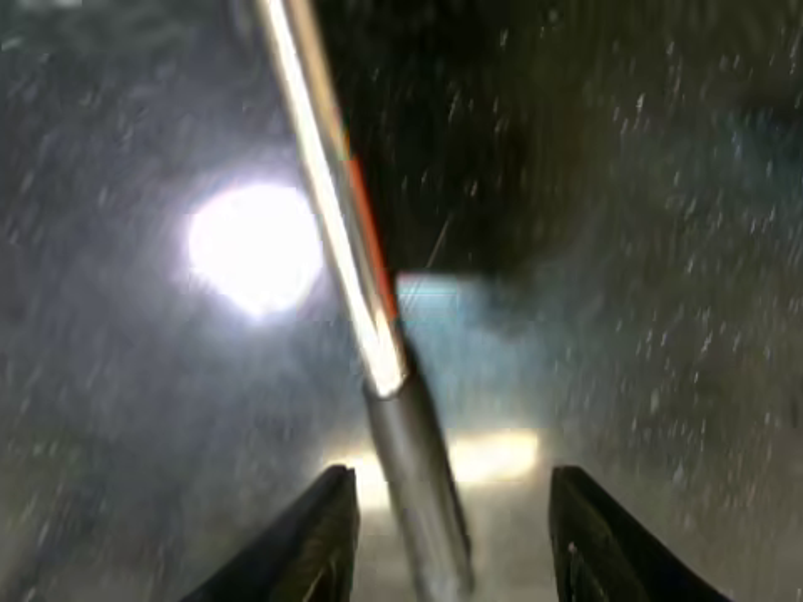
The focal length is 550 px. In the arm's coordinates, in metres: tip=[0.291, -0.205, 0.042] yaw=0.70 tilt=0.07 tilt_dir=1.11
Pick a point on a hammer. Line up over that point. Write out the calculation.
Hammer: at (360, 301)
Where the gripper would land: (448, 365)
Error right in the image ≈ -0.020 m
Error up in the image ≈ 0.018 m
Image right, in the arm's axes = (cos(yaw), sin(yaw)) = (cos(0.70), sin(0.70)) = (0.765, 0.644)
Image up, in the arm's axes = (-sin(yaw), cos(yaw)) = (-0.644, 0.765)
Move = error right × image right + error up × image up = -0.020 × (0.765, 0.644) + 0.018 × (-0.644, 0.765) = (-0.027, 0.001) m
Goal = tip + move = (0.291, -0.205) + (-0.027, 0.001) = (0.264, -0.204) m
Distance to move = √((-0.027)² + 0.001²) = 0.027 m
Lined up already (within 0.02 m)? 0.027 ≥ 0.02, so no
